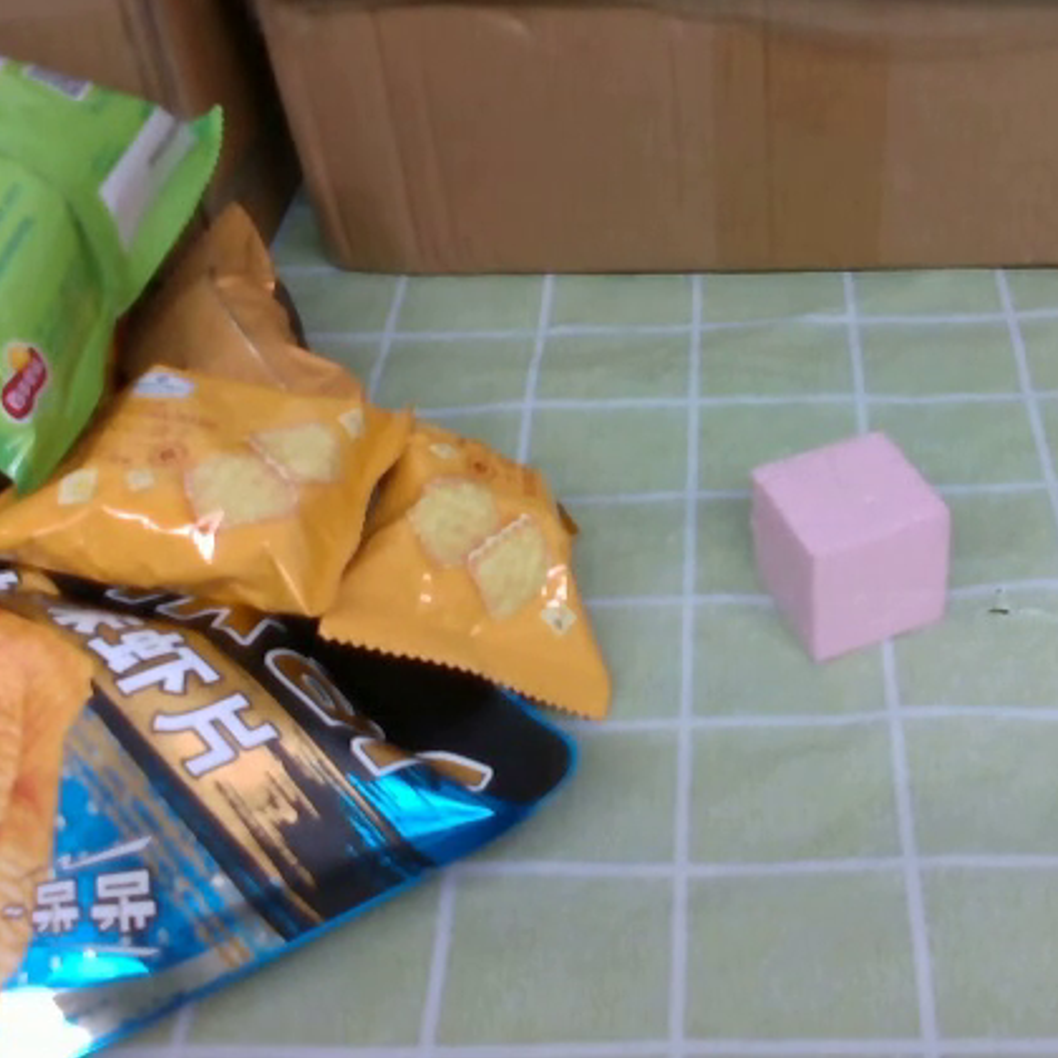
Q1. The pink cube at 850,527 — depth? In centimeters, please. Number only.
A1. 34.6

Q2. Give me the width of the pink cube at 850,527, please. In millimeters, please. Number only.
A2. 48

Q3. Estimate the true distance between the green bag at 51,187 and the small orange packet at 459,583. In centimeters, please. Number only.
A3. 13.1

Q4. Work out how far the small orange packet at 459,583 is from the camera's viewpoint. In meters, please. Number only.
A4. 0.337

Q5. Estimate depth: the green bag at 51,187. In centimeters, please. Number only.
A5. 35.1

